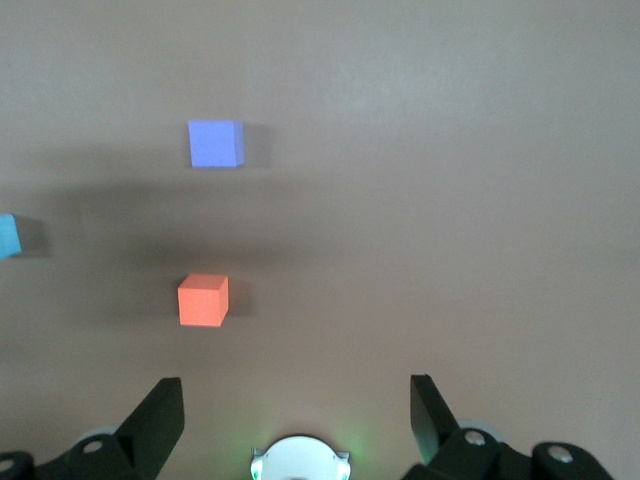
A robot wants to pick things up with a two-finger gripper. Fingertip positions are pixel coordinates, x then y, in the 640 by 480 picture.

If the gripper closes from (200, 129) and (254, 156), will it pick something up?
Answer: No

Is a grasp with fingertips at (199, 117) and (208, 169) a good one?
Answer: Yes

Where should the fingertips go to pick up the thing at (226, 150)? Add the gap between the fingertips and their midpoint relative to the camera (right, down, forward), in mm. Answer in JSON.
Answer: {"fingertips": [[203, 170], [235, 115]], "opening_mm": 90, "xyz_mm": [-144, -137, 539]}

